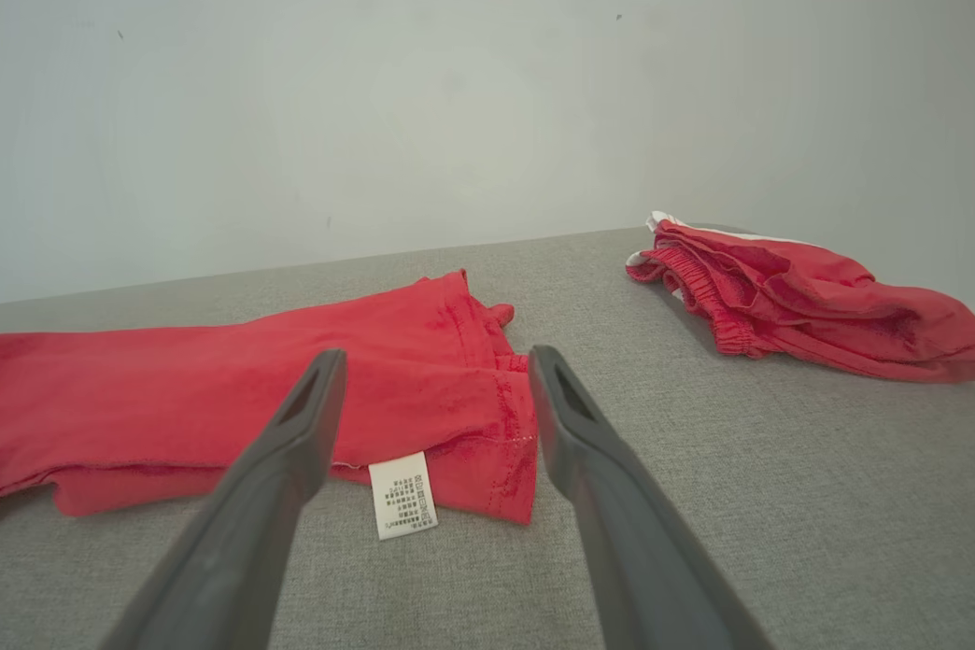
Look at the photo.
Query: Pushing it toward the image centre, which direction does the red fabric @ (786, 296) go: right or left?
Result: Left.
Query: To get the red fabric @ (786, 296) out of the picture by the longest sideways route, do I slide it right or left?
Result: Left.
